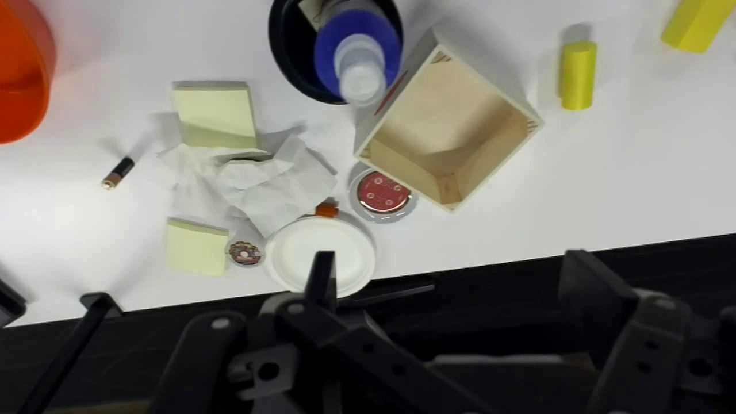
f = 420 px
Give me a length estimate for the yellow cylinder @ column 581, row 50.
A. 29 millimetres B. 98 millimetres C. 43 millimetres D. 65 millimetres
D.
